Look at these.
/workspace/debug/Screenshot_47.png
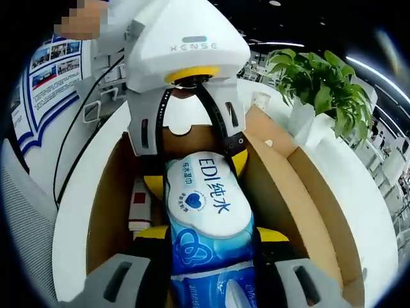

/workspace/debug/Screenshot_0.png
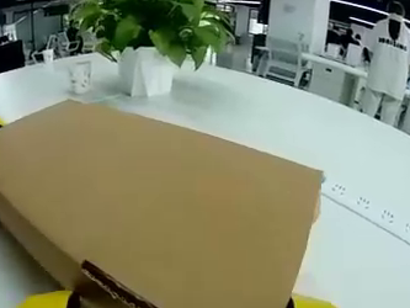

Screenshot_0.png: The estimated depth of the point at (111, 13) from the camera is 20.1 in.
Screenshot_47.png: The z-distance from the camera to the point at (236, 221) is 4.2 in.
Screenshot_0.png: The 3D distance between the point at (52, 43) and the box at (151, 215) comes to 226.8 in.
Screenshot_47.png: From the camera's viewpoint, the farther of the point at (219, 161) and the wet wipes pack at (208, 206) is the point at (219, 161).
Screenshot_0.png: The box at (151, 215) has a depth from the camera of 4.8 in.
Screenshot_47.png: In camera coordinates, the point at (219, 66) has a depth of 1.9 in.
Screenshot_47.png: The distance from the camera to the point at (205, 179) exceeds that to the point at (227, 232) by 1.5 in.
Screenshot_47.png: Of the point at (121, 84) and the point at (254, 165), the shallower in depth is the point at (254, 165).
